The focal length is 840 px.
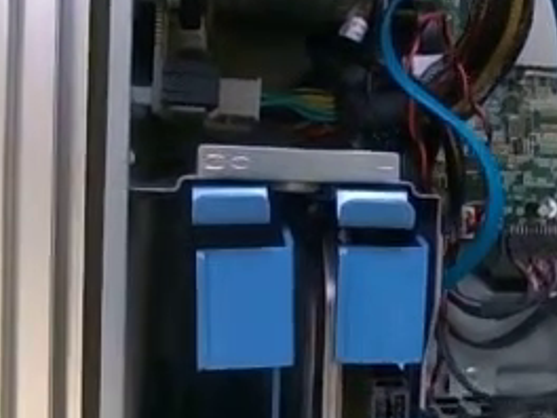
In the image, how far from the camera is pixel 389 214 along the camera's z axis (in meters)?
0.18

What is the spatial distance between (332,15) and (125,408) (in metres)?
0.17

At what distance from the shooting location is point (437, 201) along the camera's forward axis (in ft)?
0.61

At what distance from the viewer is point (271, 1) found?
27.6 cm

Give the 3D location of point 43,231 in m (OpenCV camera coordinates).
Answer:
(-0.088, 0.008, 0.328)

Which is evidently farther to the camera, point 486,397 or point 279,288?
point 486,397

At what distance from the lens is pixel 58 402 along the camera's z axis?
13.02 inches

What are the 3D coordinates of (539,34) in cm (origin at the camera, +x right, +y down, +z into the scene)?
(10.2, -6.8, 31.9)

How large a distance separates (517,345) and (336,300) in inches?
7.12

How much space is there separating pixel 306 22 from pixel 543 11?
95 millimetres

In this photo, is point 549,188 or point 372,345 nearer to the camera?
point 372,345

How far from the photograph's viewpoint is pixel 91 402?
0.562 feet

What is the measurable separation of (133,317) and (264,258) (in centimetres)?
3.0

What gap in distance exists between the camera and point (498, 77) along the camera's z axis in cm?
26.7

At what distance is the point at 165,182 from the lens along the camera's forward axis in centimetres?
18.4

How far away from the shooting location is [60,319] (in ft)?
1.08

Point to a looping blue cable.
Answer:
(442, 112)

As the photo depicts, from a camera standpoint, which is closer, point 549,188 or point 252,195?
point 252,195
